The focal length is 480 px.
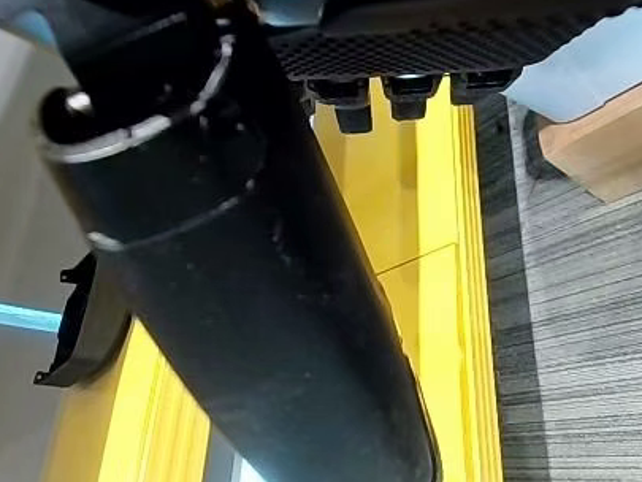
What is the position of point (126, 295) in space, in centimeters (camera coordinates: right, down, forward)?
(-2.9, 0.8, 7.5)

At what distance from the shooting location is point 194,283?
70mm

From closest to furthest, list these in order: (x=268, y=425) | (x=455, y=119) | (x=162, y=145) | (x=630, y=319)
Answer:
(x=162, y=145) < (x=268, y=425) < (x=630, y=319) < (x=455, y=119)

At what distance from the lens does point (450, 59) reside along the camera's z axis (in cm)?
7.6

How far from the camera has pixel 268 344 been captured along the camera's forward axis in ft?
0.253

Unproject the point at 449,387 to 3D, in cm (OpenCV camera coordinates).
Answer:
(18.1, 20.5, 65.6)

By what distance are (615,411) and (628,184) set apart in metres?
0.333

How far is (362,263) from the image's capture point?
3.32 inches

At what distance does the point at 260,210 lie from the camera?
0.067 m

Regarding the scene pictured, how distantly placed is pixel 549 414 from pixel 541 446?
0.164 ft

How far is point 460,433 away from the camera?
61.7cm

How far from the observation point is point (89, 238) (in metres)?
0.066

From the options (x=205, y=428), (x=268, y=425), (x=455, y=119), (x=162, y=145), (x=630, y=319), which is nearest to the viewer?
(x=162, y=145)

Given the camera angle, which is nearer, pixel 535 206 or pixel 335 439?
pixel 335 439

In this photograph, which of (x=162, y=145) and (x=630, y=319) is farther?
(x=630, y=319)

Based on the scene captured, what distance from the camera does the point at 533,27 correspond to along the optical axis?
6.3 centimetres

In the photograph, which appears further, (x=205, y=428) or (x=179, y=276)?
(x=205, y=428)

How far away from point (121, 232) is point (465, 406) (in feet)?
2.107

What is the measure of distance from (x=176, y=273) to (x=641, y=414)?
0.754 meters

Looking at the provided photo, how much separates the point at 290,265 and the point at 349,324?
0.017 meters

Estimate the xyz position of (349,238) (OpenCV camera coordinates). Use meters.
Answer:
(0.005, 0.000, 0.080)

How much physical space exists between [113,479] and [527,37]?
498 millimetres

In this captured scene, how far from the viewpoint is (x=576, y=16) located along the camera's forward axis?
5.9cm
